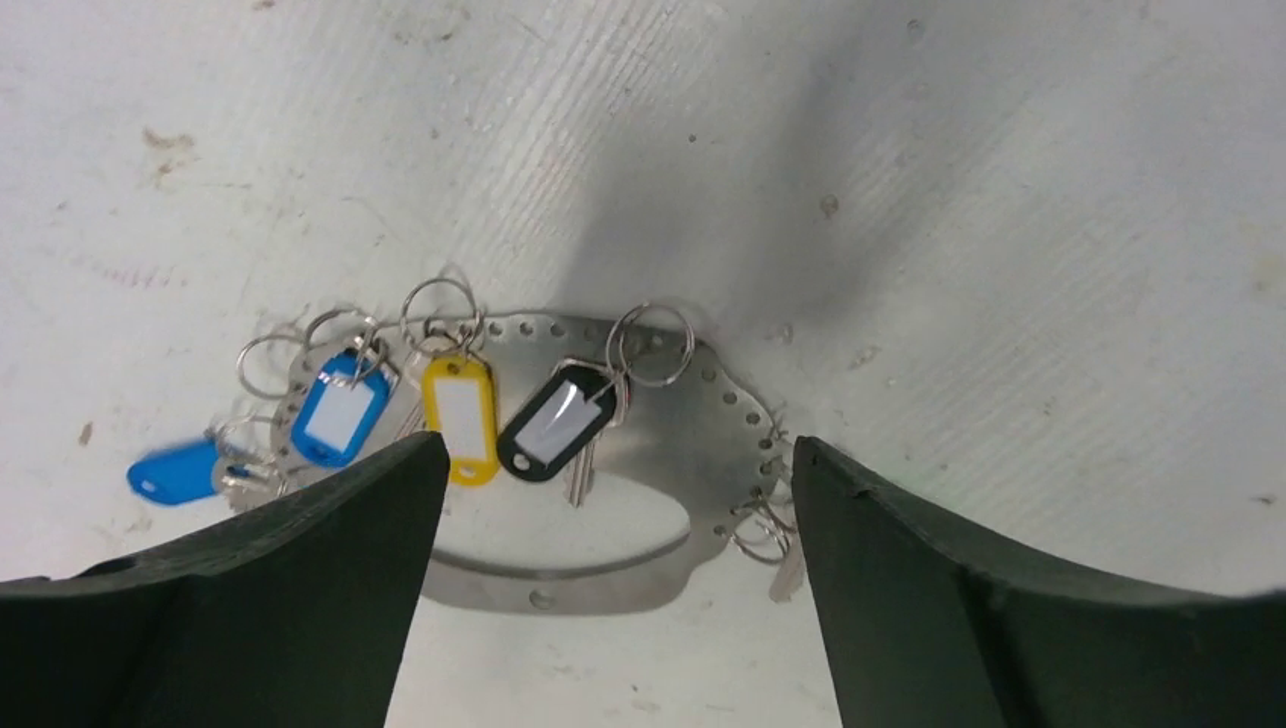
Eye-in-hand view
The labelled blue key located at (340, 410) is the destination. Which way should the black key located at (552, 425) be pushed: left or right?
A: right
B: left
B: left
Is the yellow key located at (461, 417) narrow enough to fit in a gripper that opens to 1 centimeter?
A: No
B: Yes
A: No
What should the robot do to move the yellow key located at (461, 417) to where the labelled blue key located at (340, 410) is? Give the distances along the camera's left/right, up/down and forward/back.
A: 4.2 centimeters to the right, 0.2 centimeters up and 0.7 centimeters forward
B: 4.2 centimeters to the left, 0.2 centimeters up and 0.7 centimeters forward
B: 4.2 centimeters to the left, 0.2 centimeters up and 0.7 centimeters forward
